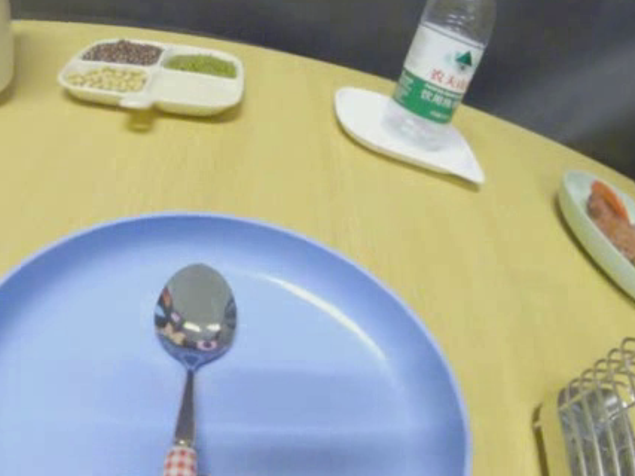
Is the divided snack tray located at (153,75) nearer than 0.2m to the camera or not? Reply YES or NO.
NO
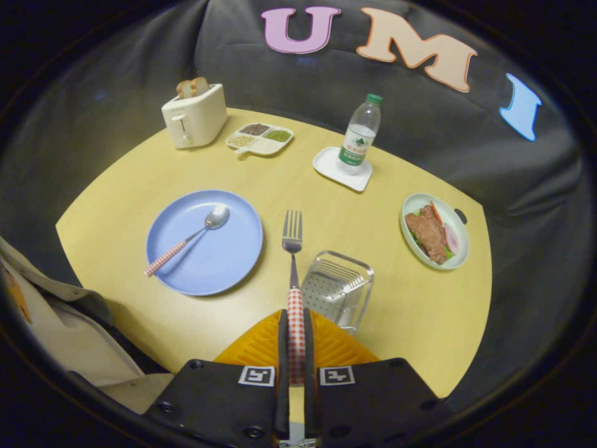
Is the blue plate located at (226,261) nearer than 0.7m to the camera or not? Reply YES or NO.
YES
